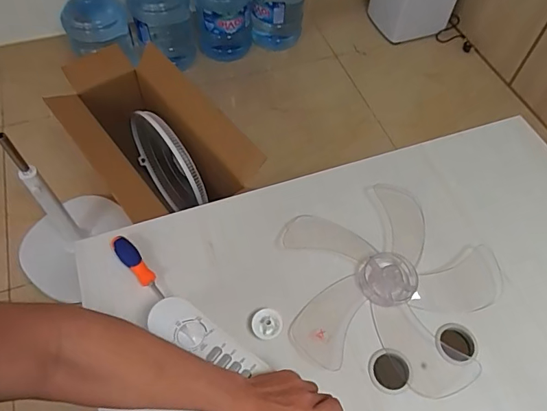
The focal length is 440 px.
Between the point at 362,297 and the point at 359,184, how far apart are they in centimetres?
23.3

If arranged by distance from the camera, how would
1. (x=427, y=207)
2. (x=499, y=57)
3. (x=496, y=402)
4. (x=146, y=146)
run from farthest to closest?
(x=499, y=57)
(x=146, y=146)
(x=427, y=207)
(x=496, y=402)

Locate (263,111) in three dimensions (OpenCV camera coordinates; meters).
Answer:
(-0.047, -0.430, 2.024)

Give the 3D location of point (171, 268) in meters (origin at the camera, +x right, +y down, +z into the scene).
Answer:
(-0.179, 0.110, 0.773)

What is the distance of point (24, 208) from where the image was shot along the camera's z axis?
1.767 metres

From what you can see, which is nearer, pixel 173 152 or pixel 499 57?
pixel 173 152

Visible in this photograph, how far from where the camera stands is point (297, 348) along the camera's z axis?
69.3 cm

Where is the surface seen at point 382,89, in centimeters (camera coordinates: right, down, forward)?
(53.0, -56.1, 213.7)

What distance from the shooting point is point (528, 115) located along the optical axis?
201.8cm

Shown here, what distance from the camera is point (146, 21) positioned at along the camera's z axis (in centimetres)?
188.3

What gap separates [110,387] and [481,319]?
60.2 centimetres

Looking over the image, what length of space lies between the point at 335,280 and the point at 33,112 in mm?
1585

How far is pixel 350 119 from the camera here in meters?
2.045

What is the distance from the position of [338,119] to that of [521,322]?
4.721 feet

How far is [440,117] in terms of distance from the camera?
2036 mm

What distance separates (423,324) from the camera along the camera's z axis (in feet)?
2.404

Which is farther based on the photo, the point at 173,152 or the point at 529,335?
the point at 173,152

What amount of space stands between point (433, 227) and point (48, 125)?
162.4 centimetres

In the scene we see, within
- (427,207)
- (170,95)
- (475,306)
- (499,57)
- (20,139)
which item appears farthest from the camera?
(499,57)

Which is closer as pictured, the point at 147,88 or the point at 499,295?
the point at 499,295

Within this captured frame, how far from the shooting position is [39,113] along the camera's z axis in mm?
1816

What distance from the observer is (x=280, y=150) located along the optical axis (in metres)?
2.046

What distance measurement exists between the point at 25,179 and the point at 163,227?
0.640 metres
